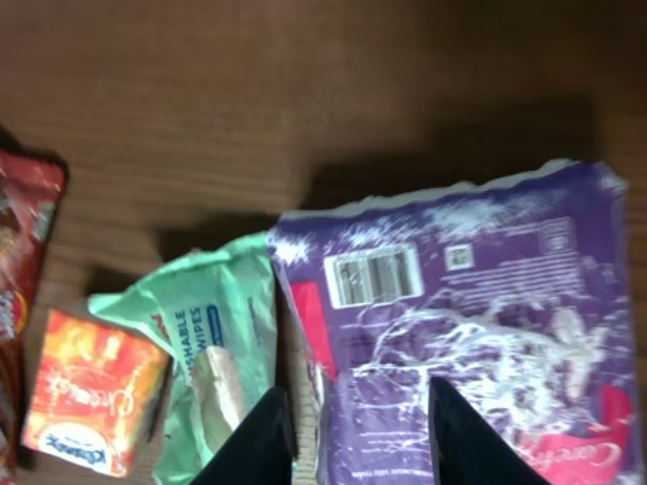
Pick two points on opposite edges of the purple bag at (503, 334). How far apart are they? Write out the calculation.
True size ≈ 11.0 cm
Edge pixels: (308, 349), (630, 325)
Apparent size = √((630 - 308)² + (349 - 325)²) = 323 px
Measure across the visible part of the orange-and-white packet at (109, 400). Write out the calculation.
True size ≈ 5.2 cm
Edge pixels: (37, 377), (150, 413)
Apparent size = √((150 - 37)² + (413 - 377)²) = 119 px
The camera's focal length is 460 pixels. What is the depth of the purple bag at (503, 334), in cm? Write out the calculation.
Distance from the camera = focal length · true size / apparent size = 460 · 11.0 / 323 = 15.7 cm
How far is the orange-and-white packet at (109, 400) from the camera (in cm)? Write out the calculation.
Distance from the camera = focal length · true size / apparent size = 460 · 5.2 / 119 = 20.1 cm
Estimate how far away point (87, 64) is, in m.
0.210
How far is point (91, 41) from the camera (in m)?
0.209
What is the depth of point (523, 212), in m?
0.150
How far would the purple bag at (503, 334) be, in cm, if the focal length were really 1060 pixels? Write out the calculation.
Distance from the camera = focal length · true size / apparent size = 1060 · 11.0 / 323 = 36.1 cm
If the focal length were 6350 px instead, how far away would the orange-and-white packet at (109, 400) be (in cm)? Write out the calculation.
Distance from the camera = focal length · true size / apparent size = 6350 · 5.2 / 119 = 277.5 cm
